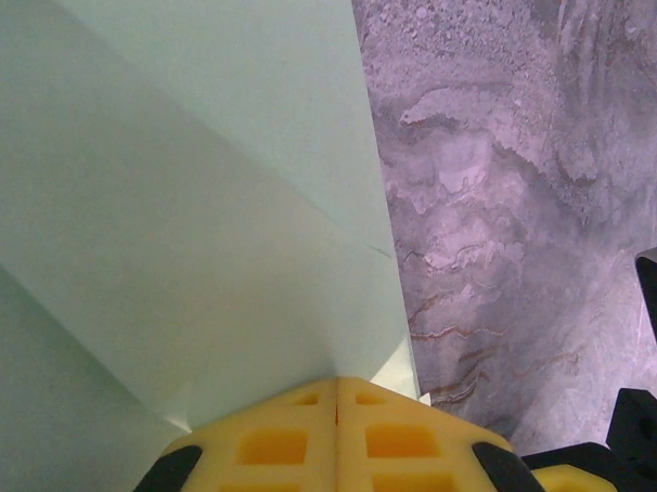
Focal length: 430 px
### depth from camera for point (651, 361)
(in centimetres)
28.0 centimetres.

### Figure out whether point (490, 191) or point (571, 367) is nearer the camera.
Point (490, 191).

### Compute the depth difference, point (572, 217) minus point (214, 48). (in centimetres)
10.0 centimetres.

